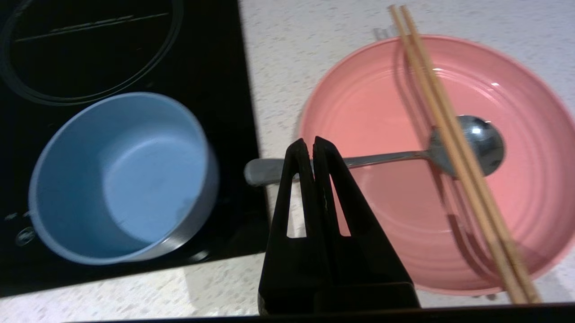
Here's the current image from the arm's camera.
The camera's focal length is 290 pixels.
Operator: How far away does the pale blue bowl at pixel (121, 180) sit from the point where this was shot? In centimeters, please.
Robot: About 24.8 centimeters.
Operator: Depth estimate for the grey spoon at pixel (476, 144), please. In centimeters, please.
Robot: 22.4 centimeters from the camera.
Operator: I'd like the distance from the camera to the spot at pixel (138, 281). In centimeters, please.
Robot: Roughly 23.1 centimeters from the viewpoint.
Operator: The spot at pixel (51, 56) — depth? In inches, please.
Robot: Roughly 12.4 inches from the viewpoint.
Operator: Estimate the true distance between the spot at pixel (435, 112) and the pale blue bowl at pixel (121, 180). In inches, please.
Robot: Close to 10.2 inches.
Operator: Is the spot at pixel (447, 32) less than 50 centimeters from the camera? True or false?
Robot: True.
